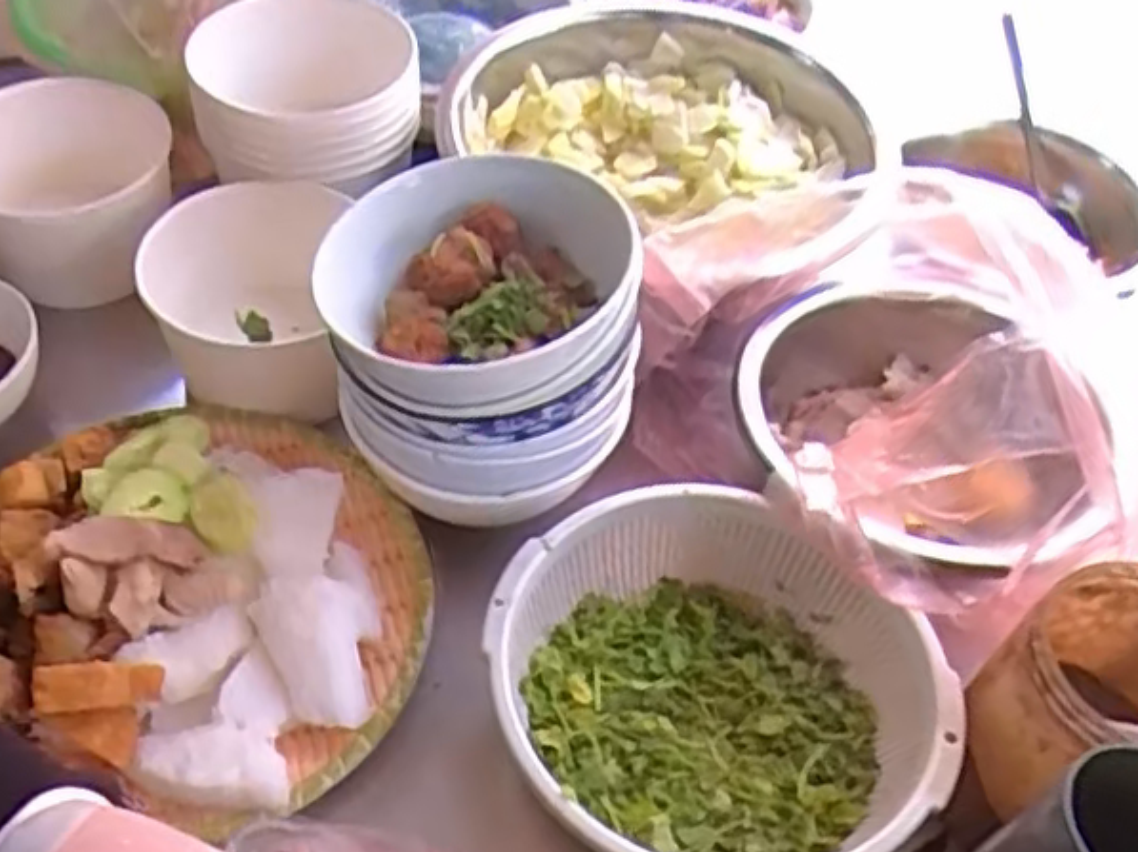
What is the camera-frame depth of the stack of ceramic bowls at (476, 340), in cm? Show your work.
Edges: (476, 156), (476, 526)
Actual span across the line of sight ≈ 18.6 cm
Span in the image = 526 - 156 = 370 px
Focal length ≈ 1100 px
Distance = focal length × actual span / span in the image = 1100 × 18.6 / 370 = 55.3 cm
